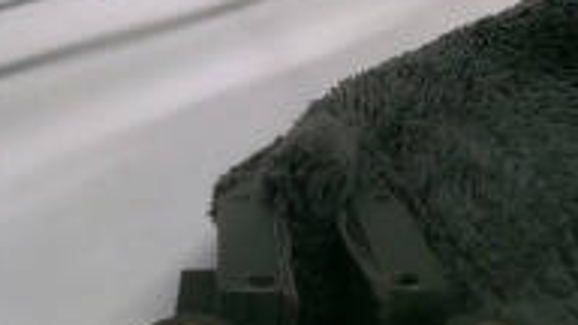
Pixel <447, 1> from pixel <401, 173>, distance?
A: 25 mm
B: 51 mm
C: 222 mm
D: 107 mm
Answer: D
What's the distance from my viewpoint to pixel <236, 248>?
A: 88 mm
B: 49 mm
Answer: A
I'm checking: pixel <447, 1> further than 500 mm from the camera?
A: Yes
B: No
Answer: B
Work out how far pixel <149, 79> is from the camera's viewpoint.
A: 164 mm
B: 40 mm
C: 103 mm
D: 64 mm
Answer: A
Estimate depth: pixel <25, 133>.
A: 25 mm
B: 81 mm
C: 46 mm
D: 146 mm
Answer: D
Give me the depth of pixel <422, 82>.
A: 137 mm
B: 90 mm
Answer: A
